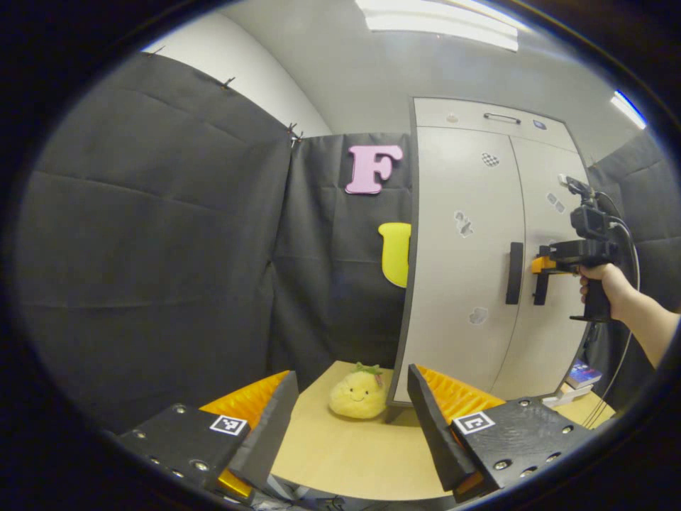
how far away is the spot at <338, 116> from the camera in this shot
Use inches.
97
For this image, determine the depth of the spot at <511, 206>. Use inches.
17
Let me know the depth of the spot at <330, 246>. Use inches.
44
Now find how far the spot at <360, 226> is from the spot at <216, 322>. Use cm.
81
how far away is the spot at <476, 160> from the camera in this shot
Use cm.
46
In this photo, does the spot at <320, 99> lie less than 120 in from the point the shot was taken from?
Yes
